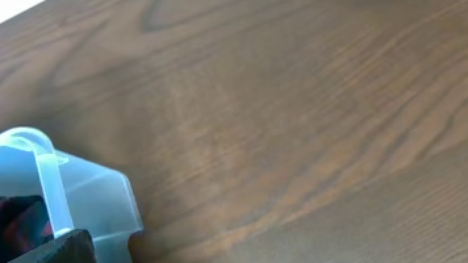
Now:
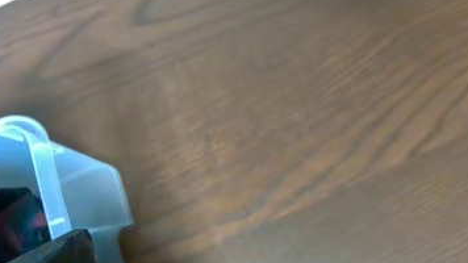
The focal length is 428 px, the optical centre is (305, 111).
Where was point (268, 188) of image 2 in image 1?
[275, 193]
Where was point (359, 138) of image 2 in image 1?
[366, 141]
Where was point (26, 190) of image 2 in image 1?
[38, 197]
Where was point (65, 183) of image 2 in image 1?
[72, 191]
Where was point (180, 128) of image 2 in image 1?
[187, 133]
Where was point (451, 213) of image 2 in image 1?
[462, 217]
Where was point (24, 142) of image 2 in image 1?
[31, 153]
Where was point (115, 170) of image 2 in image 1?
[124, 177]
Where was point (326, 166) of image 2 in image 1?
[333, 170]
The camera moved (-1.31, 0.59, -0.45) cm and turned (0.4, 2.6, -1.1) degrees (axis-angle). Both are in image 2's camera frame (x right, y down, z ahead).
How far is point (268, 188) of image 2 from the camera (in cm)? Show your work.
In image 1: (275, 193)
Lens distortion: small
Corrected for the turn = (275, 193) rotated by (-0.4, -2.6, 1.1) degrees = (254, 196)
Shift in x = 254 - 268 = -14 px
Pixels from centre = 254 - 305 = -51 px
Depth = (focal length * move right - pixels from centre * move ahead) / shift = (428 * (-1.31) - (-51) * (-0.45)) / (-14) = (-560.68 - 22.95) / (-14) = -583.63 / (-14) = 41.7 cm
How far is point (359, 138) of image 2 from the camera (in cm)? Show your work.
In image 1: (366, 141)
Lens distortion: small
Corrected for the turn = (366, 141) rotated by (-0.4, -2.6, 1.1) degrees = (346, 145)
Shift in x = 346 - 359 = -13 px
Pixels from centre = 346 - 305 = 41 px
Depth = (focal length * move right - pixels from centre * move ahead) / shift = (428 * (-1.31) - 41 * (-0.45)) / (-13) = (-560.68 - (-18.45)) / (-13) = -542.23 / (-13) = 41.7 cm
